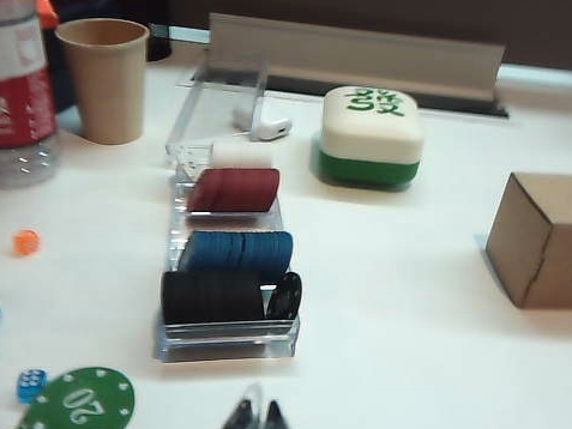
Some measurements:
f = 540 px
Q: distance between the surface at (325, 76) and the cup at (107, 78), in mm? Close to 305 mm.
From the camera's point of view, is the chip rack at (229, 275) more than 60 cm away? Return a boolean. false
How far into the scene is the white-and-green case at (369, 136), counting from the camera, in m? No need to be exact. It's 0.43 m away.
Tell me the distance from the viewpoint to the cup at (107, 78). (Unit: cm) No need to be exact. Its depth is about 45 cm.
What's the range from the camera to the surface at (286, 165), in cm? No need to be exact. It's roughly 48 cm from the lens.
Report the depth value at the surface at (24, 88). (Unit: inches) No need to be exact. Roughly 15 in from the viewpoint.
